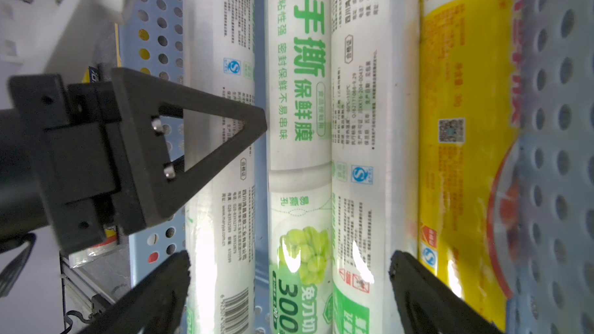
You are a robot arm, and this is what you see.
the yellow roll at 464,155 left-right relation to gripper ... Right.
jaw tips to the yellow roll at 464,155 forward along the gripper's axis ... 23 mm.
